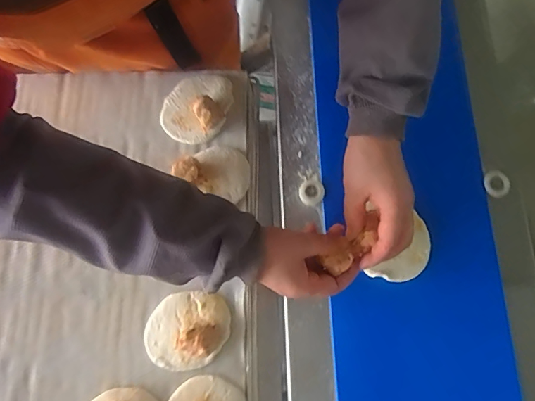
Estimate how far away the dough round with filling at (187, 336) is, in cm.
48.5
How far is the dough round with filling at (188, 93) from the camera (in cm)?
55.5
